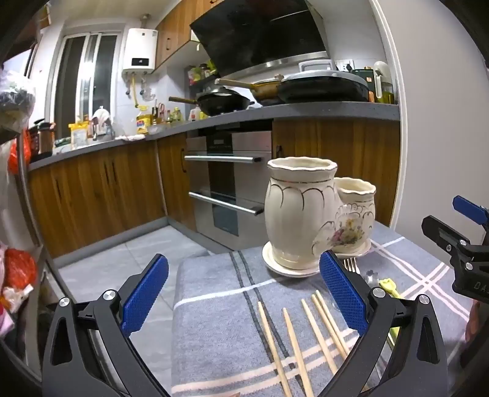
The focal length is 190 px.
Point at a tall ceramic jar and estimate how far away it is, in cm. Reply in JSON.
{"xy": [301, 203], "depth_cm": 19.3}
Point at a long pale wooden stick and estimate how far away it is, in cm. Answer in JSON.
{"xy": [277, 360], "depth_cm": 12.9}
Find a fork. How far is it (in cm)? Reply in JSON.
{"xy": [350, 262], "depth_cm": 23.5}
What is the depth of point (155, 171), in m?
1.376
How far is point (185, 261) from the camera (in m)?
0.290
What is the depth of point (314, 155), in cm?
55.6
